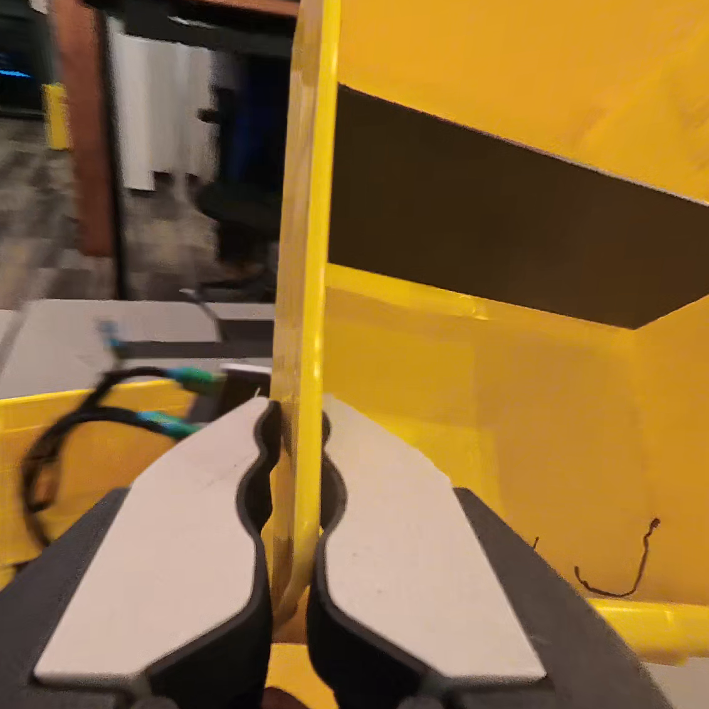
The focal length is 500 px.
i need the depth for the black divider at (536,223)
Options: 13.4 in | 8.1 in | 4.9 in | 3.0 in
8.1 in
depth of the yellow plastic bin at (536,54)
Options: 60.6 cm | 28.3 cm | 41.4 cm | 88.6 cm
28.3 cm
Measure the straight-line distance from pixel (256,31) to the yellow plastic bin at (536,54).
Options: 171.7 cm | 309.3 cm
171.7 cm
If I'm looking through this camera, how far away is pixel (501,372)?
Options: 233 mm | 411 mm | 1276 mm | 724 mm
233 mm
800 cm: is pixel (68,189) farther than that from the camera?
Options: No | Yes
No
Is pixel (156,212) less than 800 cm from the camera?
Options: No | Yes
Yes
